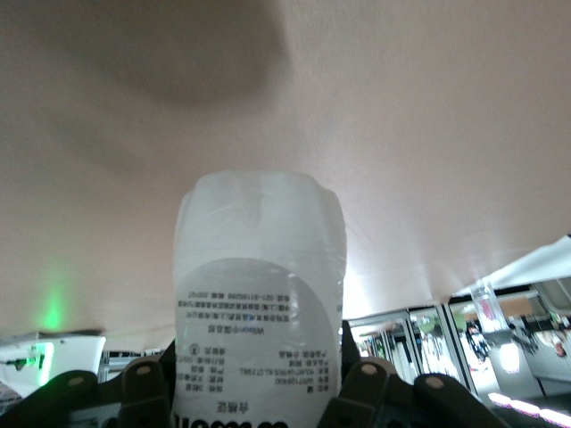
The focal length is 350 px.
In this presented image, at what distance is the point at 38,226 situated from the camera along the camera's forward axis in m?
0.261

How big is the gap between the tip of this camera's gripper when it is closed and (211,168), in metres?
0.118

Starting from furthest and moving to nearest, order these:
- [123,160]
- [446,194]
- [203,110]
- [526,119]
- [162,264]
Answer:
[162,264]
[446,194]
[526,119]
[123,160]
[203,110]

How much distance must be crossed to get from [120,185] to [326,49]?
0.158 meters

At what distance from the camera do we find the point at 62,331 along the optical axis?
682 mm

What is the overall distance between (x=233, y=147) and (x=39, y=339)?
0.687m

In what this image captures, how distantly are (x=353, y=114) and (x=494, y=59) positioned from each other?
0.243ft

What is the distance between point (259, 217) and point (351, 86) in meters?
0.097

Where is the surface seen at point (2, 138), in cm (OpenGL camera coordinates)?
(-14.3, 3.9, -17.1)

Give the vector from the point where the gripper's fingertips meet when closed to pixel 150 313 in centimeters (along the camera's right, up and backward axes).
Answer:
(-24.7, -11.6, -47.8)

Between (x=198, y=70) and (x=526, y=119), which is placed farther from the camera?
(x=526, y=119)

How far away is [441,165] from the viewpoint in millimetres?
271

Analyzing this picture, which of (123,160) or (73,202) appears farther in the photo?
(73,202)

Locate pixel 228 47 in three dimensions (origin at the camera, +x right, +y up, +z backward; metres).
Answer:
(-0.025, 0.071, -0.143)

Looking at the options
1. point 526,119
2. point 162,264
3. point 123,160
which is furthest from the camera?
point 162,264

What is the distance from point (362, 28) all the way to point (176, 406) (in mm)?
158

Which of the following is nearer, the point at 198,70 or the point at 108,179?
the point at 198,70

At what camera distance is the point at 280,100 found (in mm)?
177

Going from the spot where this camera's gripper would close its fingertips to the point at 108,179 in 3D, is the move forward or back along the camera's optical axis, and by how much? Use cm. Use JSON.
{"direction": "forward", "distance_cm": 5.3}

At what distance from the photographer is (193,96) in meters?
0.165

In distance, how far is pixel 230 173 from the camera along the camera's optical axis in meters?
0.126

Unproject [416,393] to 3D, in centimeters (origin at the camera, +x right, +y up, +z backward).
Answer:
(3.9, -5.3, -10.4)

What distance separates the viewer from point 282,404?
10.5cm

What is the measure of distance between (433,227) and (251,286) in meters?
0.362

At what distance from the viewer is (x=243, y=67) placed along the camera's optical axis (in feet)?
0.505

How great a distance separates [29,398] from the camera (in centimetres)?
9.9

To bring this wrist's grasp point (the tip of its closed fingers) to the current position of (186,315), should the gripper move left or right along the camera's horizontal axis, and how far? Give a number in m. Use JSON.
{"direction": "left", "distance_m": 0.023}
